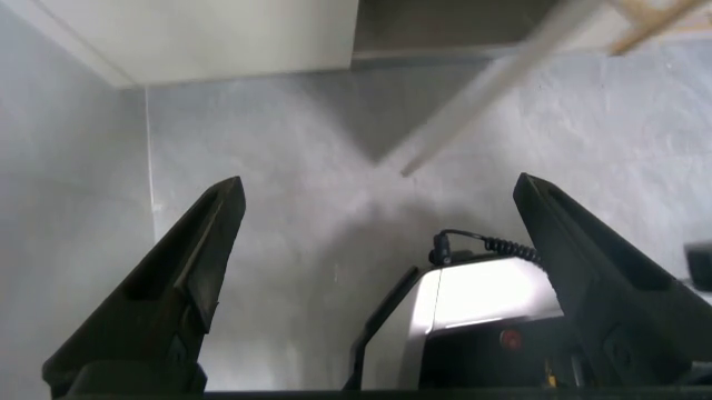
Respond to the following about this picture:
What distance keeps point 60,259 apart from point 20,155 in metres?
0.149

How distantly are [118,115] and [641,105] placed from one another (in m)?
1.152

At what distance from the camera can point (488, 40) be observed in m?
0.720

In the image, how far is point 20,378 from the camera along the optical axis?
431mm

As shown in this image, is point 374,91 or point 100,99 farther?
point 374,91

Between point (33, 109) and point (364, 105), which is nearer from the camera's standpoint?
point (33, 109)

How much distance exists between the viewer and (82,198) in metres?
0.561

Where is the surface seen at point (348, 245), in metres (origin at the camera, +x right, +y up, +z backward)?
(-0.013, -0.085, -0.778)

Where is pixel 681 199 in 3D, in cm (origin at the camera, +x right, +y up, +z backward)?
(77.3, 1.4, -84.9)

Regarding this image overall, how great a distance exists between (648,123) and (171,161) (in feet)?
3.625

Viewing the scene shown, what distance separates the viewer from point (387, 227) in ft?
2.583

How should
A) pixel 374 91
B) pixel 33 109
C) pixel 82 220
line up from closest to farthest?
pixel 33 109
pixel 82 220
pixel 374 91

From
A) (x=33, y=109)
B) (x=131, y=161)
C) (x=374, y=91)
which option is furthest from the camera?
(x=374, y=91)

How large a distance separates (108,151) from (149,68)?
16.3cm

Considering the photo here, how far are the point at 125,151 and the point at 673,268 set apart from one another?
1198 millimetres

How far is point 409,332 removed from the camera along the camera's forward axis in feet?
1.681

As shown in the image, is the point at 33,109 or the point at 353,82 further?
the point at 353,82

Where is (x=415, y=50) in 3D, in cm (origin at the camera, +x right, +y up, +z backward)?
(12.0, 30.5, -71.3)

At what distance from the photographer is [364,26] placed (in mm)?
705

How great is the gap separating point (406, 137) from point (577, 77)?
0.449 metres

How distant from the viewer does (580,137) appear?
0.844 meters

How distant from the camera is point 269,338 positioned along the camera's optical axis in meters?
0.751

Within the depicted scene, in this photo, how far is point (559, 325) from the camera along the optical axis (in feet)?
1.790
